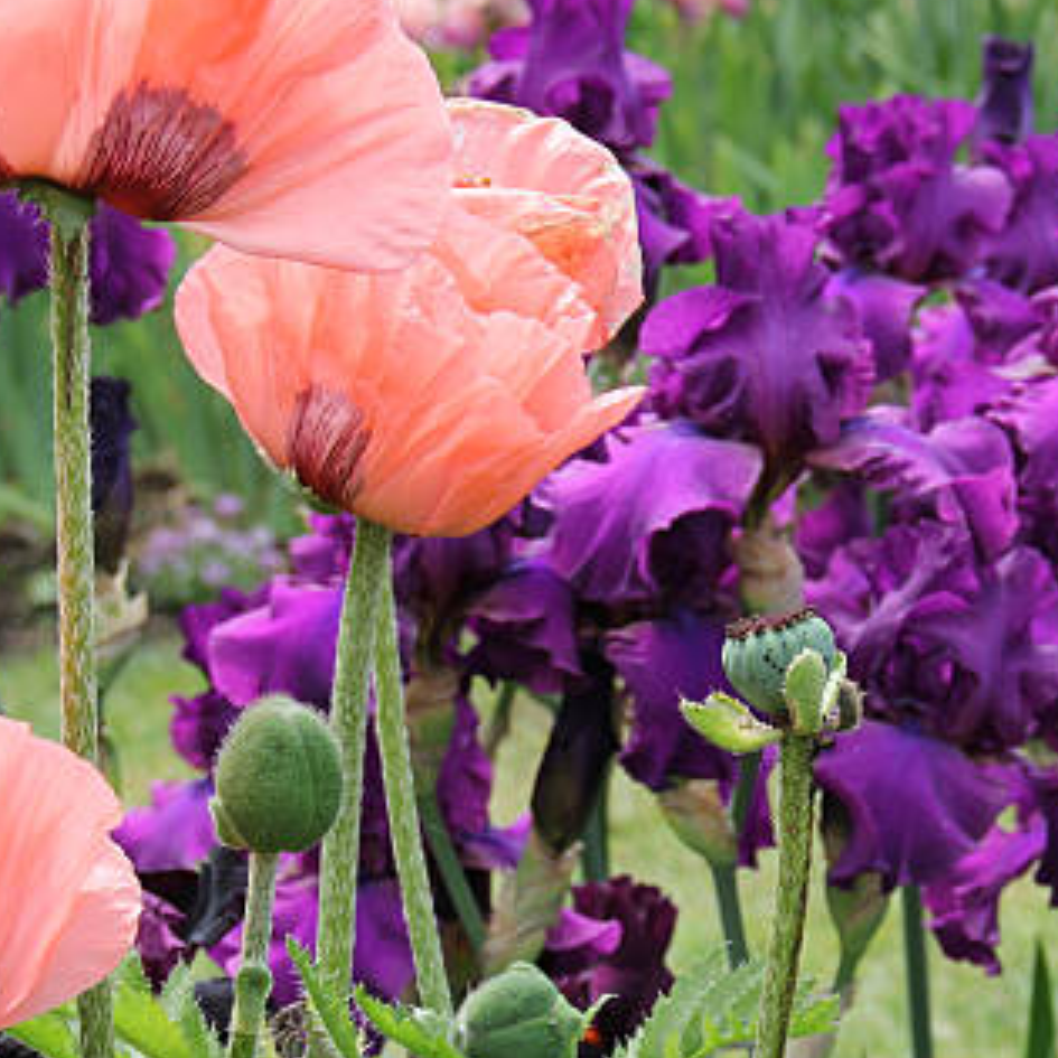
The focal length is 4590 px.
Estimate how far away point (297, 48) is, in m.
0.80
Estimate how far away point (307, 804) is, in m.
0.79
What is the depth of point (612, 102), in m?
1.44
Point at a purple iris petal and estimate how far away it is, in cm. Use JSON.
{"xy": [649, 512], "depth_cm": 123.3}
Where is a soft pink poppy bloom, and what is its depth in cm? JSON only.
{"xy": [105, 48], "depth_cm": 78.6}
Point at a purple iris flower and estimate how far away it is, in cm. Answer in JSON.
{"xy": [760, 344], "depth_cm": 128.4}
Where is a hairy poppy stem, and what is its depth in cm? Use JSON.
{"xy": [85, 743], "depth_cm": 81.0}
